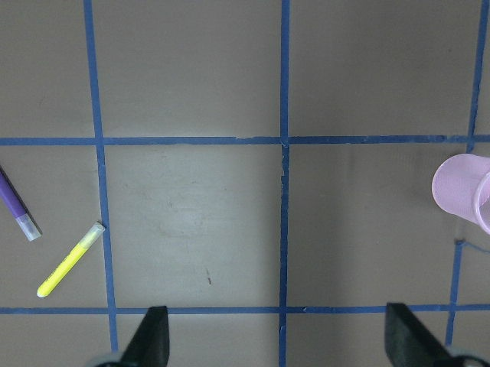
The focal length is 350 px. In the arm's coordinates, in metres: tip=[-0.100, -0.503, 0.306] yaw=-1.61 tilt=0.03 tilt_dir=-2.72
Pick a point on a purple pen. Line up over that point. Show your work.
Purple pen: pixel (8, 194)
Where the gripper would land: (255, 195)
Error right in the image: about -0.326 m
Error up in the image: about 0.009 m
Image right, in the arm's axes = (cos(yaw), sin(yaw)) = (cos(-1.61), sin(-1.61)) = (-0.039, -0.999)
Image up, in the arm's axes = (-sin(yaw), cos(yaw)) = (0.999, -0.039)
Move = error right * image right + error up * image up = -0.326 * (-0.039, -0.999) + 0.009 * (0.999, -0.039) = (0.022, 0.325) m
Target = tip + move = (-0.100, -0.503) + (0.022, 0.325) = (-0.078, -0.178) m
Length of the move = sqrt(0.022^2 + 0.325^2) = 0.326 m
Lined up already (within 0.02 m)? 0.326 >= 0.02, so no
